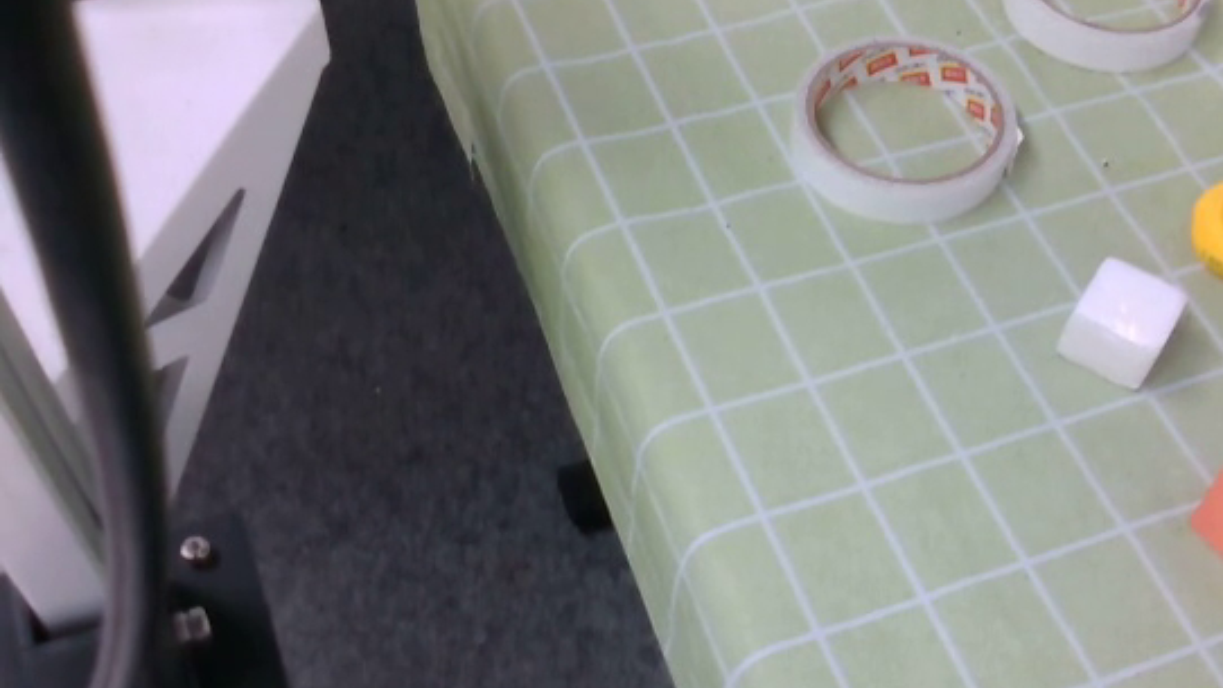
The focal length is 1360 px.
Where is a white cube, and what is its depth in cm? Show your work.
Position in the image: (1124, 316)
Edge pixels: (1097, 371), (1145, 274)
Size in pixels = √((1145 − 1097)² + (371 − 274)²) = 108 px
Physical size ≈ 4.0 cm
Distance = focal length × physical size / size in pixels = 1360 × 4.0 / 108 = 50.4 cm
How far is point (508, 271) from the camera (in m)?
1.41
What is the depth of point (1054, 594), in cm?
47.8
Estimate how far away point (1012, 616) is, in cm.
47.2
